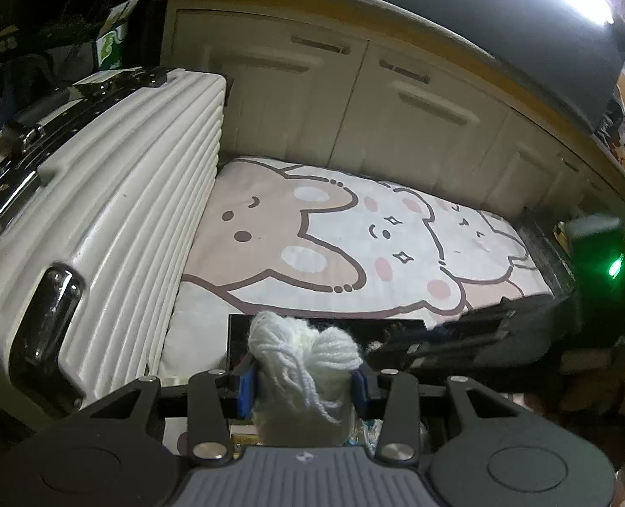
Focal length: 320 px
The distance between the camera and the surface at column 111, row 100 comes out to 10.1 inches.
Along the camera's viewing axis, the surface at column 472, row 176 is 27.2 inches out.
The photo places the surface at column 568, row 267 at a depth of 22.1 inches.
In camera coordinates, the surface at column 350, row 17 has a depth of 17.0 inches.
